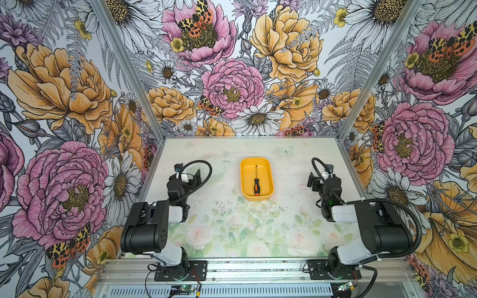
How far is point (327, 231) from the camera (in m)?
0.86
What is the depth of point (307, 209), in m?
0.92
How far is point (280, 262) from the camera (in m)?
0.79
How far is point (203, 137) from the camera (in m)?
1.29
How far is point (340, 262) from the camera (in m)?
0.65
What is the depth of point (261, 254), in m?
0.80
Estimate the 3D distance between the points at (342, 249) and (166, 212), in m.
0.58
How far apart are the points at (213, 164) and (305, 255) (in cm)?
65.6
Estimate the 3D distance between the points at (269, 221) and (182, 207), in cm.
41.3
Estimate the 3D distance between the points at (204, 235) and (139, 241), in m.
0.43
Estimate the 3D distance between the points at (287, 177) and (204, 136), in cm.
61.8
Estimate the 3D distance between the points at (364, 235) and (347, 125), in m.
0.86
